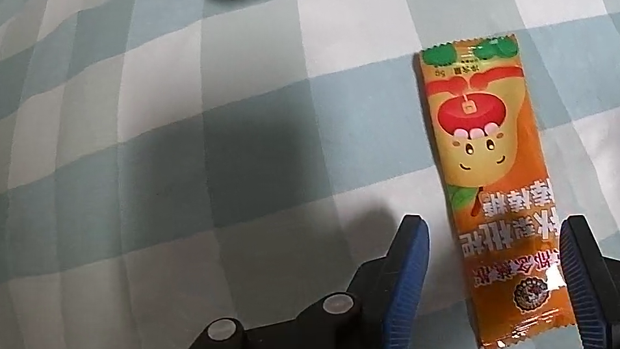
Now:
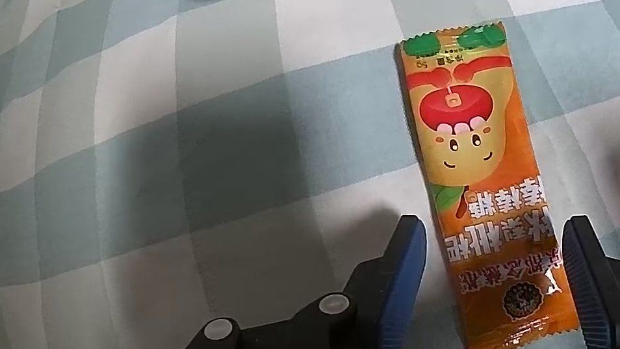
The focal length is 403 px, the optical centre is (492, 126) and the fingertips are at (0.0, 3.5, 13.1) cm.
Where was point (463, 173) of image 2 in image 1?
[478, 175]
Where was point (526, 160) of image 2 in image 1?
[536, 163]
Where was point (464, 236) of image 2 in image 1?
[478, 233]
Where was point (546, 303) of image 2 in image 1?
[553, 297]
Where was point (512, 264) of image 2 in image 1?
[522, 260]
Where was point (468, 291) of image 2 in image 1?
[481, 285]
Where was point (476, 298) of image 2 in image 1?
[488, 291]
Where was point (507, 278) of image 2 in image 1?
[518, 273]
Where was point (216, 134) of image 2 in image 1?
[242, 135]
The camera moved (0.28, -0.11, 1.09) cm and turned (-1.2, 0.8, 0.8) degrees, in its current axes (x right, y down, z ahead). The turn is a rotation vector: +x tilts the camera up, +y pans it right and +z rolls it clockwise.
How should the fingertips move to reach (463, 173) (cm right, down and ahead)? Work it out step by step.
In image 1: (478, 175)
Lens distortion: small
Without the rotation = (478, 175) rotated by (1.2, -0.8, -0.8) degrees = (473, 167)
Shift in x = 473 - 463 = 10 px
Pixels from centre = 473 - 492 = -19 px
Depth = (focal length × move right - pixels from centre × move ahead) / shift = (403 × 0.28 - (-19) × 1.09) / 10 = (112.84 - (-20.71)) / 10 = 133.55 / 10 = 13.4 cm
Right of the camera = (x - centre x) × depth / focal length = (463 - 492) × 13.4 / 403 = -1.0 cm
Down from the camera = (y - centre y) × depth / focal length = (173 - 126) × 13.4 / 403 = 1.6 cm
From the fingertips = (right, down, depth) - fingertips = (-1.0, 1.6, 13.4) - (0.0, 3.5, 13.1) = (-1.0, -1.9, 0.3) cm
If I closed now, would that point be between the fingertips? maybe
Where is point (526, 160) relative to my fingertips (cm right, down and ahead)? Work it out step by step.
In image 1: (536, 163)
Lens distortion: small
Without the rotation = (536, 163) rotated by (1.2, -0.8, -0.8) degrees = (531, 154)
Shift in y = 154 - 160 = -6 px, too small to triangulate
Estimated depth ≈ 14.6 cm
Right of the camera = (x - centre x) × depth / focal length = (526 - 492) × 14.6 / 403 = 1.2 cm
Down from the camera = (y - centre y) × depth / focal length = (160 - 126) × 14.6 / 403 = 1.2 cm
From the fingertips = (right, down, depth) - fingertips = (1.2, 1.2, 14.6) - (0.0, 3.5, 13.1) = (1.2, -2.3, 1.5) cm
If I closed now, would that point be between the fingertips? no
